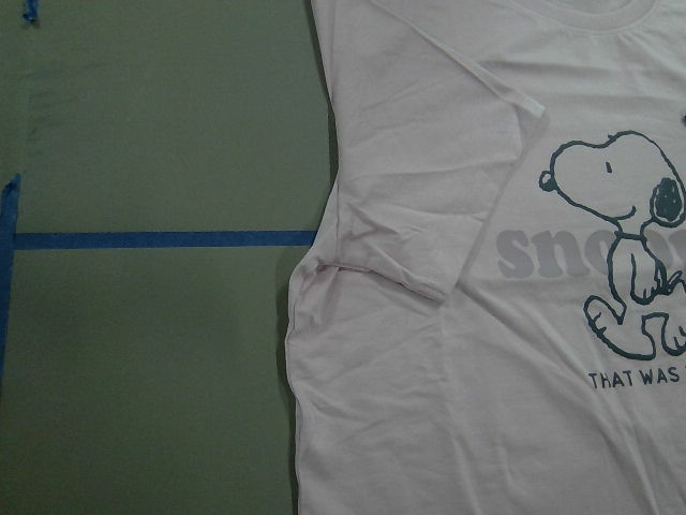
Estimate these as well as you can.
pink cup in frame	No
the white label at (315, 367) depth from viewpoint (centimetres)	Not found
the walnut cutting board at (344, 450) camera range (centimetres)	Not in the image
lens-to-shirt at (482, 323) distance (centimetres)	32.9
